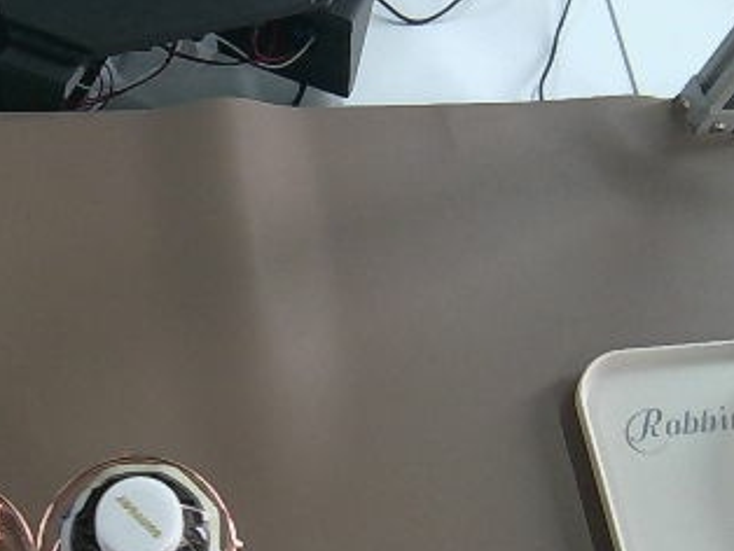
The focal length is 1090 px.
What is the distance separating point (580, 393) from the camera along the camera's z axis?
0.658m

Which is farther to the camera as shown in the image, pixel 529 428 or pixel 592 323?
pixel 592 323

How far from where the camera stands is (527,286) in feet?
2.301

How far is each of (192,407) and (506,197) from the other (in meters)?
0.255

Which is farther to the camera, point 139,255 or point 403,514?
point 139,255

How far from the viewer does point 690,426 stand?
2.218 feet

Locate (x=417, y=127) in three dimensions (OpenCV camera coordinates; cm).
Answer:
(3.2, -9.7, 74.3)

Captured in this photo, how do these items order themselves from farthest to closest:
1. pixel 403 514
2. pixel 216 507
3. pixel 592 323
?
pixel 592 323, pixel 403 514, pixel 216 507

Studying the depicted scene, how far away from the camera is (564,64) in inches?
37.29

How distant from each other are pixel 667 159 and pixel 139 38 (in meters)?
0.361

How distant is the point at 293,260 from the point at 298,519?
16.5cm

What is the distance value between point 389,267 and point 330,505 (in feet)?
0.528

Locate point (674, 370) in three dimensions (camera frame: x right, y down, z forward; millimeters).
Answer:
(185, 59, 691)

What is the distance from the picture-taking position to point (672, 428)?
2.206 ft

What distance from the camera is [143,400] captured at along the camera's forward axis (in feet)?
1.994

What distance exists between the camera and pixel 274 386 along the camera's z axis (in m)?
0.630

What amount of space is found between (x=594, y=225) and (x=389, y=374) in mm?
181

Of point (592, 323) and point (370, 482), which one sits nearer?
point (370, 482)

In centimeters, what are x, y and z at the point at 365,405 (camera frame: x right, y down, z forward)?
(-0.1, 7.6, 63.7)

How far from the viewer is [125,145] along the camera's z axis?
2.255 feet

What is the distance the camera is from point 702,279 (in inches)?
28.81

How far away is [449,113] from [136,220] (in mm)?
227

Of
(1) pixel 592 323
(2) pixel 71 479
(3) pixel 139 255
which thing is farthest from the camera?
(1) pixel 592 323
